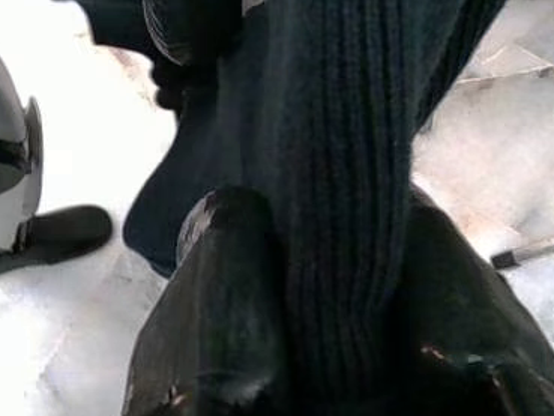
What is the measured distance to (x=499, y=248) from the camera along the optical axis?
880mm

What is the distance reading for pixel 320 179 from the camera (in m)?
0.062

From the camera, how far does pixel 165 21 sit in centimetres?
14.0

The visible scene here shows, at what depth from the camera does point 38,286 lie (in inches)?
29.81

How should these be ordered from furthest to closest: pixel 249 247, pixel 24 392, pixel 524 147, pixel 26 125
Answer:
pixel 524 147 > pixel 24 392 > pixel 26 125 > pixel 249 247

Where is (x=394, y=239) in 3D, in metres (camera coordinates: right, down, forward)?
(0.012, 0.003, 0.063)

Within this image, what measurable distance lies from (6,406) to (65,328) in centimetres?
11.2

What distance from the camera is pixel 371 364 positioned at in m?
0.063

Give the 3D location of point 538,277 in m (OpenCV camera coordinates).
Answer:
(0.380, 0.101, 0.877)

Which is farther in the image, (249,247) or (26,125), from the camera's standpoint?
(26,125)

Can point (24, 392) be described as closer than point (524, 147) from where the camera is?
Yes

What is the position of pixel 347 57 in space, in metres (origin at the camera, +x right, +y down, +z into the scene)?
(0.007, -0.015, 0.062)

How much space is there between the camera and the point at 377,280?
0.063m

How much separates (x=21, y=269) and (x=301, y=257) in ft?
2.548

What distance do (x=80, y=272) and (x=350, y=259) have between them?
0.761 meters

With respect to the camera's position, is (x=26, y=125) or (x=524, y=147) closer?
(x=26, y=125)

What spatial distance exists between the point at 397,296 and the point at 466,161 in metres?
0.905

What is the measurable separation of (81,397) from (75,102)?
0.420 meters

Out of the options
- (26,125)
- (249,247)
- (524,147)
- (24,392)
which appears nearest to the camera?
(249,247)

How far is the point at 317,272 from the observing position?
63 mm

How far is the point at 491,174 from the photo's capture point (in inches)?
36.30

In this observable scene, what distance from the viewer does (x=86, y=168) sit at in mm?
839
